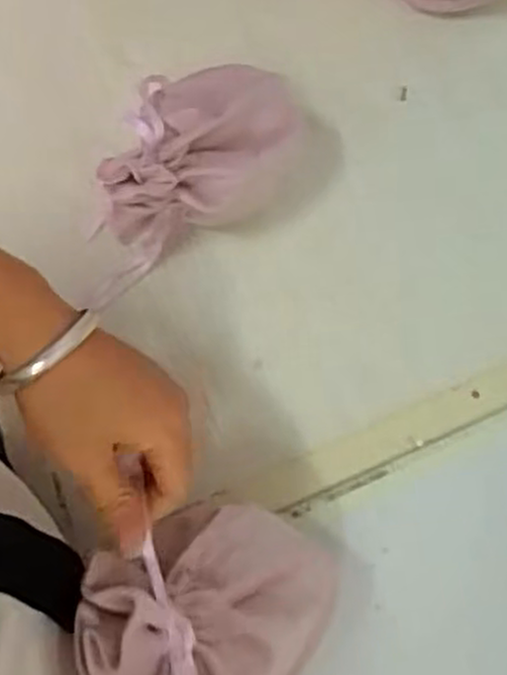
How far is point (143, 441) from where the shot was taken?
0.355 metres

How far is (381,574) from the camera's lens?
445 millimetres

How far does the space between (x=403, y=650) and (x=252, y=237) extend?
0.883 ft

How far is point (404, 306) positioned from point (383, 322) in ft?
0.059

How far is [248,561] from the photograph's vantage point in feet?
1.299

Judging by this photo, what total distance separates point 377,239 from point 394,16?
0.173 meters

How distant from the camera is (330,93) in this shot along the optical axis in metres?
0.541

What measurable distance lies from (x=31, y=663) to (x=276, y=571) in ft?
0.396

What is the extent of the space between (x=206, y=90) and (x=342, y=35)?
14.0cm

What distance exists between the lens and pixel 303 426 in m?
0.478

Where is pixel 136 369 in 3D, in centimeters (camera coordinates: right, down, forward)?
(-5.3, 1.4, 36.7)

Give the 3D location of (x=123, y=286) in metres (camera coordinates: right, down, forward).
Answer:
(-0.083, -0.035, 0.516)

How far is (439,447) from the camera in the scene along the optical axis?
461mm

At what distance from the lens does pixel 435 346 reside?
1.595 ft

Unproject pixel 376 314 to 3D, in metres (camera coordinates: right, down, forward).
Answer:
(0.082, -0.016, 0.499)

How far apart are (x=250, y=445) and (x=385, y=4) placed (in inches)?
13.17

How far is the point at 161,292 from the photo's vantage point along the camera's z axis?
510 mm

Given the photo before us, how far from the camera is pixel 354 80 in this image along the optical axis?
0.540m
